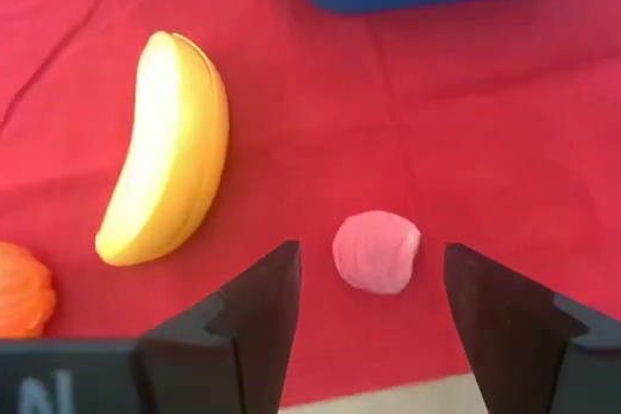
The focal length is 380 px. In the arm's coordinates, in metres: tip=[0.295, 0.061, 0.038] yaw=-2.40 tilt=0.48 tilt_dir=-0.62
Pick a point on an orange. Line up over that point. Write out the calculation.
Orange: pixel (7, 289)
Where the gripper would land: (379, 261)
Offset right in the image ≈ -0.133 m
Offset up in the image ≈ -0.011 m
Image right, in the arm's axes = (cos(yaw), sin(yaw)) = (cos(-2.40), sin(-2.40)) = (-0.737, -0.675)
Image up, in the arm's axes = (-sin(yaw), cos(yaw)) = (0.675, -0.737)
Move = offset right × image right + offset up × image up = -0.133 × (-0.737, -0.675) + (-0.011) × (0.675, -0.737) = (0.091, 0.098) m
Target = tip + move = (0.295, 0.061) + (0.091, 0.098) = (0.386, 0.159) m
Distance to move = √(0.091² + 0.098²) = 0.134 m
Already lined up (within 0.02 m)? 0.134 ≥ 0.02, so no
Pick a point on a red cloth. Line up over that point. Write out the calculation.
Red cloth: pixel (579, 131)
Where the gripper would land: (379, 261)
Offset right in the image ≈ 0.081 m
Offset up in the image ≈ 0.052 m
Image right, in the arm's axes = (cos(yaw), sin(yaw)) = (cos(-2.40), sin(-2.40)) = (-0.737, -0.675)
Image up, in the arm's axes = (-sin(yaw), cos(yaw)) = (0.675, -0.737)
Move = offset right × image right + offset up × image up = 0.081 × (-0.737, -0.675) + 0.052 × (0.675, -0.737) = (-0.025, -0.093) m
Target = tip + move = (0.295, 0.061) + (-0.025, -0.093) = (0.270, -0.032) m
Distance to move = √((-0.025)² + (-0.093)²) = 0.096 m
Already lined up (within 0.02 m)? 0.096 ≥ 0.02, so no
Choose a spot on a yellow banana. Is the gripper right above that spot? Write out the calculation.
Yellow banana: pixel (169, 144)
Where the gripper would land: (379, 261)
Offset right in the image ≈ -0.073 m
Offset up in the image ≈ 0.041 m
Image right, in the arm's axes = (cos(yaw), sin(yaw)) = (cos(-2.40), sin(-2.40)) = (-0.737, -0.675)
Image up, in the arm's axes = (-sin(yaw), cos(yaw)) = (0.675, -0.737)
Move = offset right × image right + offset up × image up = -0.073 × (-0.737, -0.675) + 0.041 × (0.675, -0.737) = (0.081, 0.019) m
Target = tip + move = (0.295, 0.061) + (0.081, 0.019) = (0.376, 0.080) m
Distance to move = √(0.081² + 0.019²) = 0.083 m
Lined up (within 0.02 m)? 0.083 ≥ 0.02, so no
